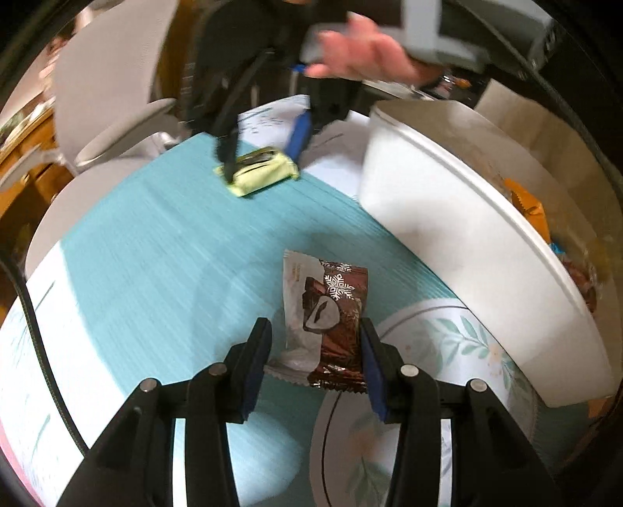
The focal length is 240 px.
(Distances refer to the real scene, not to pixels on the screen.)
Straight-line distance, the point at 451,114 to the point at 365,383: 0.317 metres.
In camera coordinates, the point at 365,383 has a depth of 0.098 metres.
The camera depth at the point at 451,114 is 0.224 metres.
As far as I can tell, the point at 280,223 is 0.180 metres from the camera.
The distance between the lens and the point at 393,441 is 0.108 metres.
